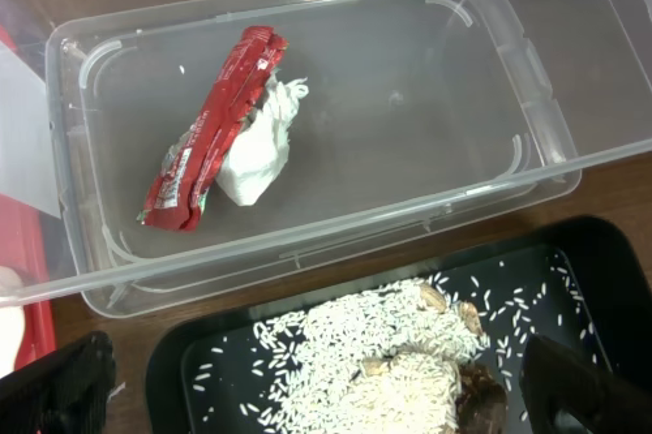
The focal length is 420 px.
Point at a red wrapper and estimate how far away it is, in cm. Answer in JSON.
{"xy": [174, 205], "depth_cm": 20.8}
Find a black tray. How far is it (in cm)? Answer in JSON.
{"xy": [577, 252], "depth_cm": 26.2}
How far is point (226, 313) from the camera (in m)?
0.216
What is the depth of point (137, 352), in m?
0.224
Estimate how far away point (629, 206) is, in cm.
28.6
